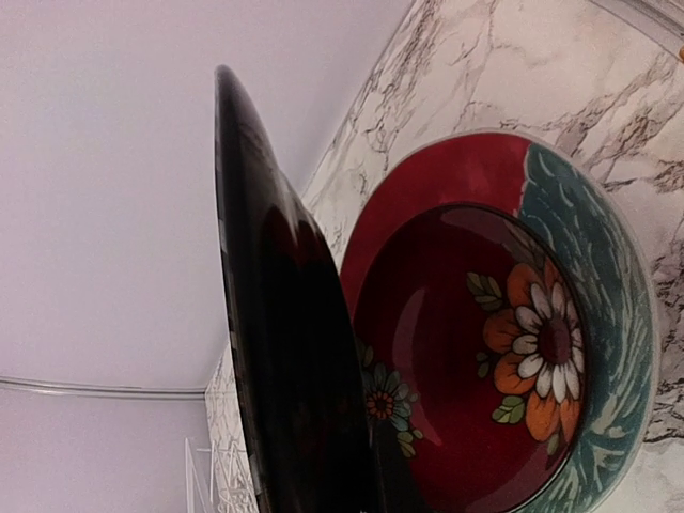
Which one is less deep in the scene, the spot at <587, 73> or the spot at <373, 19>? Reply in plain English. The spot at <587, 73> is closer.
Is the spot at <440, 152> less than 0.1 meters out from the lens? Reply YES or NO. NO
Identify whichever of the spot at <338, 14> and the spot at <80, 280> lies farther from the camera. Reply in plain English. The spot at <80, 280>, by depth.
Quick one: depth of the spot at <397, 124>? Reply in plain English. I'd estimate 0.284 meters.
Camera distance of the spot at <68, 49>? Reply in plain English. Approximately 0.235 meters.
